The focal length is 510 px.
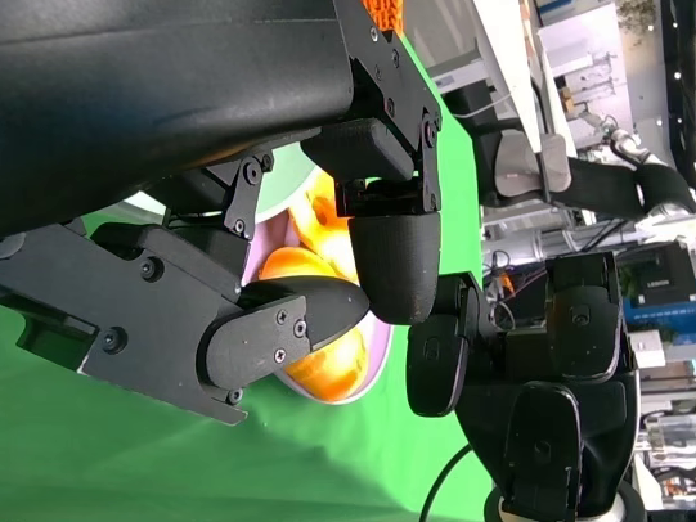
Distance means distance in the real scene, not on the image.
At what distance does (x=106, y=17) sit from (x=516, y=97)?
52.76 inches

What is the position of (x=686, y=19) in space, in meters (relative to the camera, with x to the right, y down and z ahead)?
(3.333, -2.377, 4.769)

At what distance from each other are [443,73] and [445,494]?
3.435 feet

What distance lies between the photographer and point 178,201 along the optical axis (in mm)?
134

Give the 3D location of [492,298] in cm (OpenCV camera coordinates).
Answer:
(84.1, 22.1, 292.2)

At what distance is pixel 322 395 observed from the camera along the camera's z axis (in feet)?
1.058

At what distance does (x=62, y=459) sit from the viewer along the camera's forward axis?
0.252 metres

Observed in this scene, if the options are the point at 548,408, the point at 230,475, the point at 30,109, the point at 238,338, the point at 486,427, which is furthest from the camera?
the point at 230,475

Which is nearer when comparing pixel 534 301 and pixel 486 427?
pixel 486 427

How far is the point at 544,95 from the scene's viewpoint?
217.5 centimetres

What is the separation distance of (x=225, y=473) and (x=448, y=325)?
19.9cm

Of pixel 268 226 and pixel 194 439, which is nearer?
pixel 194 439

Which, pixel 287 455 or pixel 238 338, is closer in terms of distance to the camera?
pixel 238 338

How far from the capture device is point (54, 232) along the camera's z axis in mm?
82

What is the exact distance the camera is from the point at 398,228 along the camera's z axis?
162 millimetres

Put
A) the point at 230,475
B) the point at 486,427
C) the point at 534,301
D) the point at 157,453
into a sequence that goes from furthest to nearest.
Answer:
the point at 534,301, the point at 230,475, the point at 157,453, the point at 486,427

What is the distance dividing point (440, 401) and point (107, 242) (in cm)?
15.9

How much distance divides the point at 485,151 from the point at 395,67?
1.794 meters

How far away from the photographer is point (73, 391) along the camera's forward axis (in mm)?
230

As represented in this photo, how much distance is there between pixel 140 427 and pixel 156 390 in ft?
0.626

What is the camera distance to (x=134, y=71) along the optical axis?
0.066 metres

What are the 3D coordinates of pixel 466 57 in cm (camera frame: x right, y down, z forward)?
(29.9, -51.5, 125.2)

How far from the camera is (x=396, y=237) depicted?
16.5 centimetres
